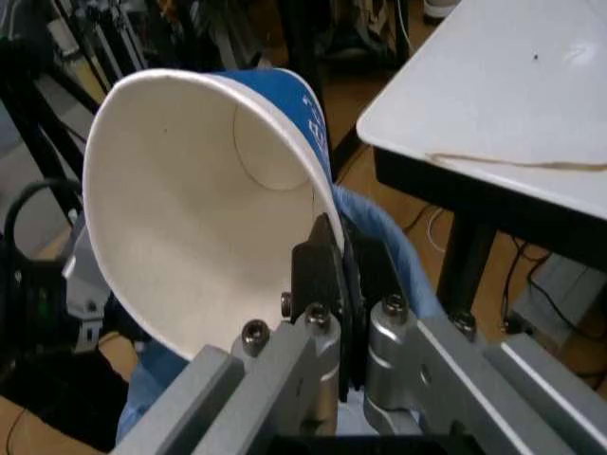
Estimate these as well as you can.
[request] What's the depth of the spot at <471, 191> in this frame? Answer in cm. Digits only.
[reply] 23.7
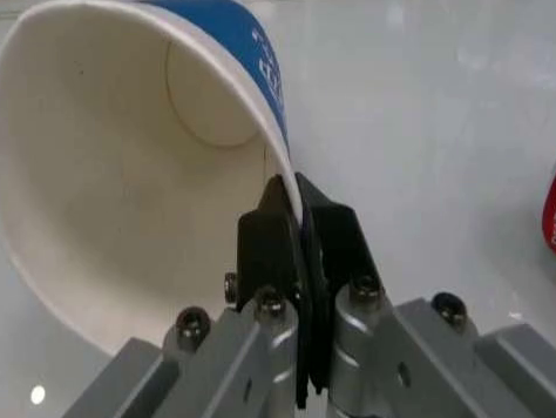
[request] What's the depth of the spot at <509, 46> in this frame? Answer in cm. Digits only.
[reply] 26.9
